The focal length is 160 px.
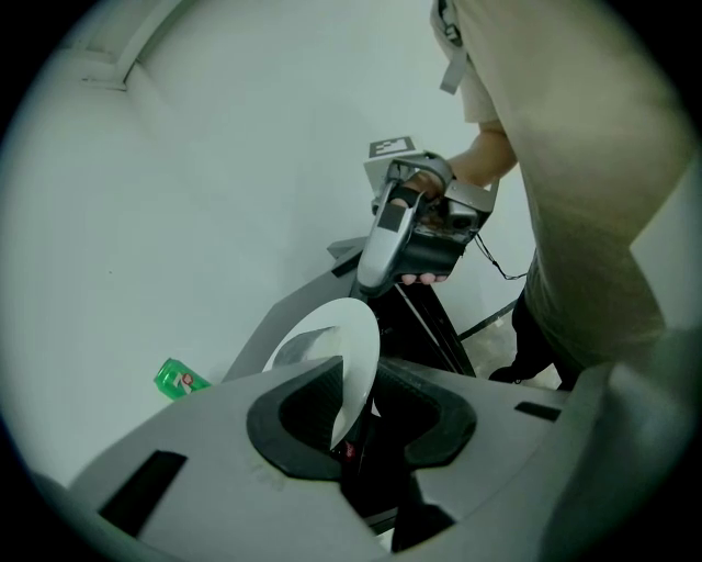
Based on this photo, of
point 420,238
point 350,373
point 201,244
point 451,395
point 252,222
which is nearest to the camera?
point 451,395

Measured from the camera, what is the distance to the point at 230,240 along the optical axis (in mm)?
560

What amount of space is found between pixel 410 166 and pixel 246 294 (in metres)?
0.60

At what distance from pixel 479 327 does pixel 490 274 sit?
1.304 feet

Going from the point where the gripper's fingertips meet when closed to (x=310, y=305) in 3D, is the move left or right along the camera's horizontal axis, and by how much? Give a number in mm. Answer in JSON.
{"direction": "left", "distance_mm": 80}

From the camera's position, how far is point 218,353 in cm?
34.7

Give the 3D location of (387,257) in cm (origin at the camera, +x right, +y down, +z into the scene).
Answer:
(2.7, -1.7, 13.0)

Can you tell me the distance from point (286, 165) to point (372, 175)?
0.52 m

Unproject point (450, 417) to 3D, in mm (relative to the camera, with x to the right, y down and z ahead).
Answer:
(34, 49, 43)

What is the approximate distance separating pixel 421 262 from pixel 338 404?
0.478 feet

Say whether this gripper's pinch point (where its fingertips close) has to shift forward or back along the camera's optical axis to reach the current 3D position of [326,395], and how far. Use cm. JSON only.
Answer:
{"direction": "back", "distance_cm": 3.0}

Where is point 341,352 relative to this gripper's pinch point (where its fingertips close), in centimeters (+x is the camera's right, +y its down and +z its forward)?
(-1.7, 0.0, 0.4)

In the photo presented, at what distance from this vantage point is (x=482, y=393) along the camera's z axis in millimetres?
49

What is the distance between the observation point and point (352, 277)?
9.60 inches

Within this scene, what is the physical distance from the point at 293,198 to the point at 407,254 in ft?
1.84

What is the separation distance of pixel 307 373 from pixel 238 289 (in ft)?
1.87

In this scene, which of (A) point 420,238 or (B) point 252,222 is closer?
(A) point 420,238

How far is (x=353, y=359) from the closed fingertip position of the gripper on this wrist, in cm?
1.0

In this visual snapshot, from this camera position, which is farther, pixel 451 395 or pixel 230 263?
pixel 230 263

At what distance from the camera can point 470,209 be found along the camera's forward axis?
13.2 centimetres

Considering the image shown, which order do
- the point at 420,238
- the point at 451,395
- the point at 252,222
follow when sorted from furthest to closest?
the point at 252,222 → the point at 420,238 → the point at 451,395

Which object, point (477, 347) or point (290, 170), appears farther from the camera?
point (477, 347)

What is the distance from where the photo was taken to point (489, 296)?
0.80m

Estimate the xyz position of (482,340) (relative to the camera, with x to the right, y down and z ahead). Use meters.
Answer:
(0.823, 0.396, 0.872)

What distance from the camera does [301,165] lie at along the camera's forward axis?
51.1 cm

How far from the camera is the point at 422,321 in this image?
1.136 ft

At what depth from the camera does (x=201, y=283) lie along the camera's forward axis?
394 mm
